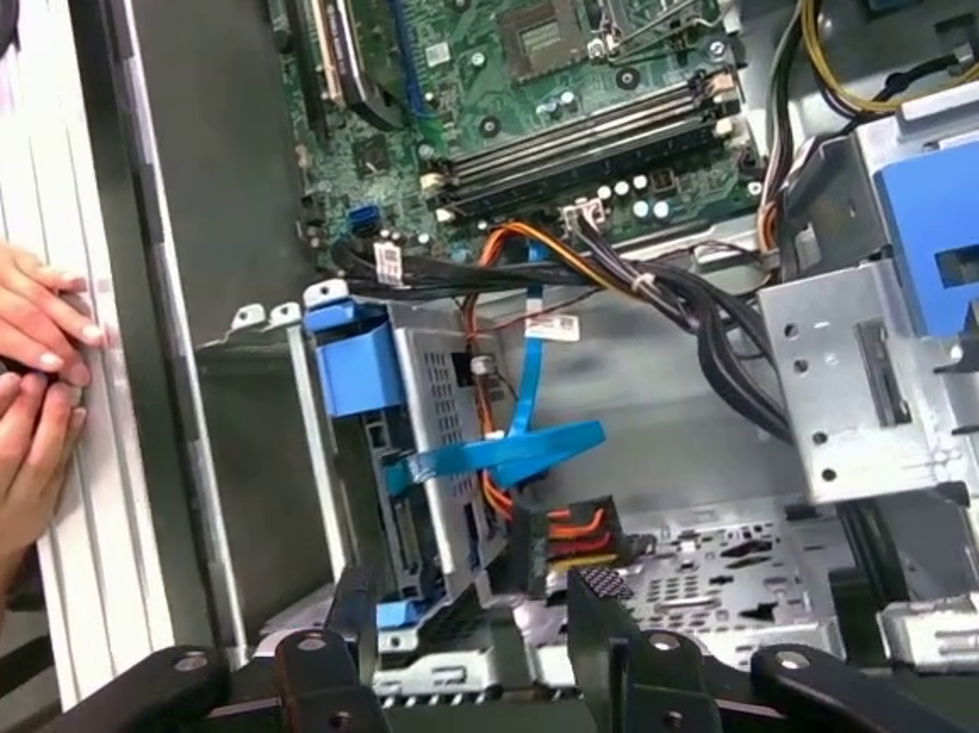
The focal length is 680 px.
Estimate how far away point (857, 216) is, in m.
0.202
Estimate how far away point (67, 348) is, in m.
0.475
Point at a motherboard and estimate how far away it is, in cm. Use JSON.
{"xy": [487, 72], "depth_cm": 37.3}
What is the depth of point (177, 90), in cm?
29.7
